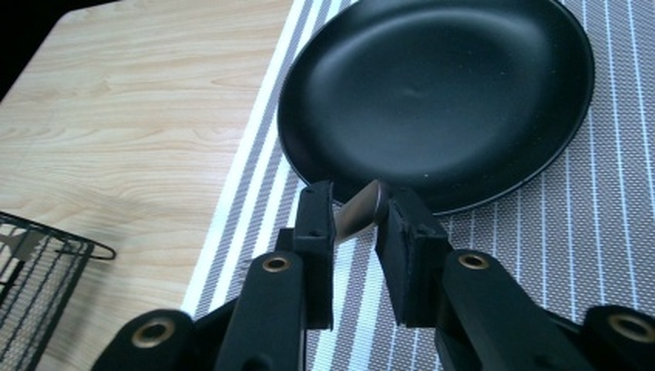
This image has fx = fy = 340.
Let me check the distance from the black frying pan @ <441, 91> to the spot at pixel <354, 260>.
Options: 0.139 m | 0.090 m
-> 0.139 m
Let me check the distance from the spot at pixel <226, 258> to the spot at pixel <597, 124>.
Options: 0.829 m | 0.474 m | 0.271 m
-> 0.271 m
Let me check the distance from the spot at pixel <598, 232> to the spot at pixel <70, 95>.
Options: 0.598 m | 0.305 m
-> 0.598 m
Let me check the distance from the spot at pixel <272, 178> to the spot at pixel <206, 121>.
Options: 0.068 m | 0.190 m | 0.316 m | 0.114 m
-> 0.114 m
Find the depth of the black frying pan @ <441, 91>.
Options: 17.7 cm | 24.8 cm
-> 24.8 cm
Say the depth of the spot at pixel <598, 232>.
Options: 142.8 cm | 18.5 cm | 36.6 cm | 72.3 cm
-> 18.5 cm
